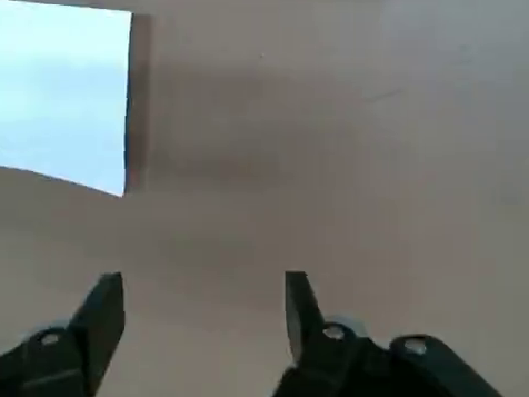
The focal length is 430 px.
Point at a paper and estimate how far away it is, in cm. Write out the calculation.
Position in the image: (27, 78)
Edge pixels: (16, 168), (32, 3)
Size in pixels = √((32 − 16)² + (168 − 3)²) = 166 px
Real size ≈ 20.5 cm
Distance = focal length × real size / size in pixels = 430 × 20.5 / 166 = 53.1 cm
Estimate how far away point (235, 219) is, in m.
0.480
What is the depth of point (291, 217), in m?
0.462
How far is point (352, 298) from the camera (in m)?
0.462
